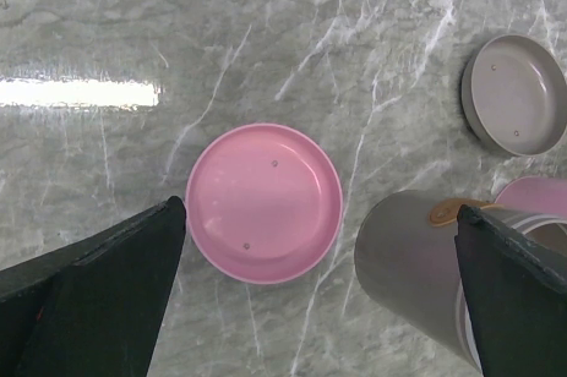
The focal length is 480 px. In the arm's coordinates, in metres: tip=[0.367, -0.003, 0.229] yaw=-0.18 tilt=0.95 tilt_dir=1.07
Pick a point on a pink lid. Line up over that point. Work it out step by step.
Pink lid: pixel (263, 187)
Where the gripper would land: (212, 180)
Gap right in the image ≈ 0.038 m
Gap up in the image ≈ -0.005 m
Image right, in the arm's axes = (cos(yaw), sin(yaw)) = (cos(-0.18), sin(-0.18)) = (0.984, -0.179)
Image up, in the arm's axes = (-sin(yaw), cos(yaw)) = (0.179, 0.984)
Move = gap right · image right + gap up · image up = 0.038 · (0.984, -0.179) + (-0.005) · (0.179, 0.984) = (0.036, -0.012) m
Target = tip + move = (0.367, -0.003) + (0.036, -0.012) = (0.403, -0.015) m
Length of the move = √(0.036² + (-0.012)²) = 0.038 m
Lined up before moving (within 0.02 m)? 0.038 ≥ 0.02, so no
